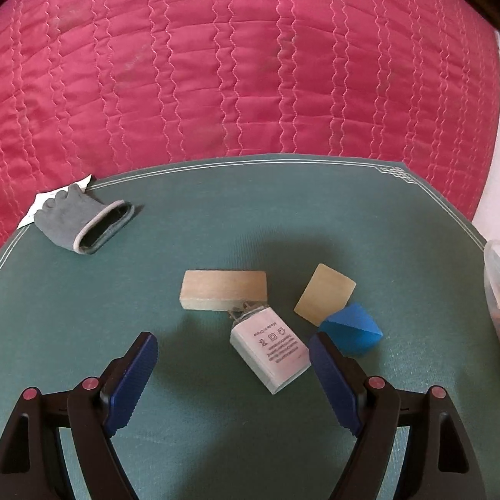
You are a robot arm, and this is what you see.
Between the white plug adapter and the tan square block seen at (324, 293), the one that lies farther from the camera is the tan square block.
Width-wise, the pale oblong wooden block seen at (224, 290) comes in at 0.03 meters.
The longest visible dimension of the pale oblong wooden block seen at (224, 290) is 0.06 meters.
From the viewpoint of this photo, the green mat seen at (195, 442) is 0.10 meters away.
